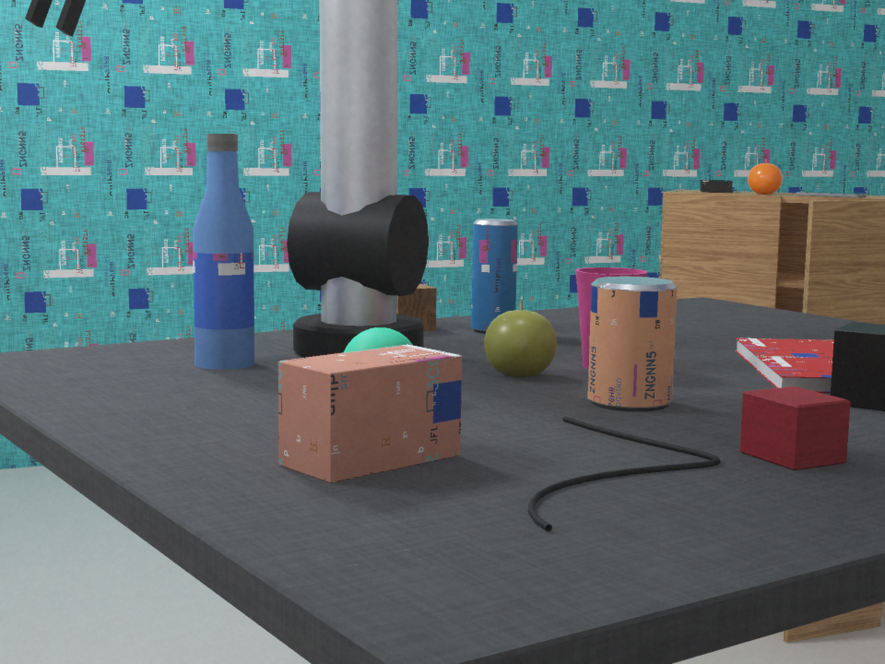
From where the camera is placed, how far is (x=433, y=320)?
5.051 ft

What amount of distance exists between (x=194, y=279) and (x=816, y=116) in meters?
4.493

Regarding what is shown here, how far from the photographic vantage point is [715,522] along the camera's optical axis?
791mm

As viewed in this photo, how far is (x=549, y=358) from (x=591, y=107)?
12.463 feet

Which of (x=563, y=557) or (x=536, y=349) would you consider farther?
(x=536, y=349)

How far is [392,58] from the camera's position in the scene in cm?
131.5

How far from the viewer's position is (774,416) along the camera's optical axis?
36.59 inches

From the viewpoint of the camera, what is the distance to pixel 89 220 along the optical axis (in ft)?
13.951

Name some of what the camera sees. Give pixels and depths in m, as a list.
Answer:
- can (631,343): 1.093 m

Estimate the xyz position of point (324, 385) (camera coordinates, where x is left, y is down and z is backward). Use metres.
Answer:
(0.079, 0.036, -0.859)

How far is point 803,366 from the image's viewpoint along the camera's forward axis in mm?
1254

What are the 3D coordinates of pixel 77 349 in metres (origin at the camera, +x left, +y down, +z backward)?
(0.392, 0.018, -1.377)

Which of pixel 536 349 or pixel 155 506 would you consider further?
pixel 536 349

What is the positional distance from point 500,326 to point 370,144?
240 millimetres

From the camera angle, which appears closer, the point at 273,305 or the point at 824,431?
the point at 824,431

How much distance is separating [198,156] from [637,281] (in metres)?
3.441

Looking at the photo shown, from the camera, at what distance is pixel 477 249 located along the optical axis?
1516 millimetres

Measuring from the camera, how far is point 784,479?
0.894m
